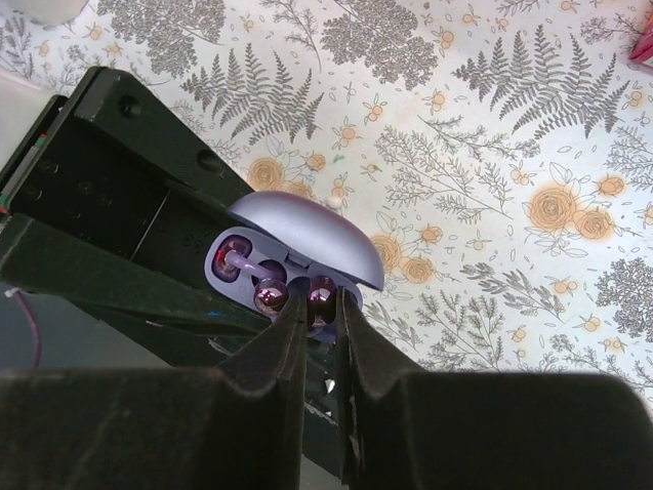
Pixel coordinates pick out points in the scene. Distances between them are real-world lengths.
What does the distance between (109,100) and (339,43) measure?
329 mm

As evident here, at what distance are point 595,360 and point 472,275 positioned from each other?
0.479ft

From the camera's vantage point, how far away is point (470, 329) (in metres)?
0.410

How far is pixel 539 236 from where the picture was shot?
393mm

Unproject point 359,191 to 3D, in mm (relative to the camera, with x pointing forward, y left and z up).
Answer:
(417, -34, 55)

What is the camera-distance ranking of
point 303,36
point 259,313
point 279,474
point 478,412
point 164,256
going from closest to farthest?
point 478,412 → point 279,474 → point 259,313 → point 164,256 → point 303,36

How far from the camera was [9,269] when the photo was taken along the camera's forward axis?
0.395 ft

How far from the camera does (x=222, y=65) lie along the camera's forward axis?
430 millimetres

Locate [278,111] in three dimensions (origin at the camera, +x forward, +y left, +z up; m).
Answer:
(0.424, 0.051, 0.141)

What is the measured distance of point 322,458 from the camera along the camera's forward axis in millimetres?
447

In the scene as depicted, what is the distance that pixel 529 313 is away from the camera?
0.400 meters

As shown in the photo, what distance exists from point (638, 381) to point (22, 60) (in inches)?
29.60

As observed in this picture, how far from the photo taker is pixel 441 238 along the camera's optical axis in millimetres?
408

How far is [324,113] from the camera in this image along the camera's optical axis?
41.7cm

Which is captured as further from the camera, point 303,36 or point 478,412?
point 303,36

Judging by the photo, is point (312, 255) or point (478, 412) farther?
point (312, 255)

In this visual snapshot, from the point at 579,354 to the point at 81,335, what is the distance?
0.557 m

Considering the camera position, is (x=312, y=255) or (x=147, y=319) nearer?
(x=312, y=255)

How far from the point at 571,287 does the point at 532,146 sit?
0.471ft

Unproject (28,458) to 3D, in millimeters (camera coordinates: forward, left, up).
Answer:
(30, 23, -16)

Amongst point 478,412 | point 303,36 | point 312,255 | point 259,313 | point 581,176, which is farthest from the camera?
point 303,36

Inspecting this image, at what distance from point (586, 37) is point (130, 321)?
1.837 feet

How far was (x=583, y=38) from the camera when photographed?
0.373 meters
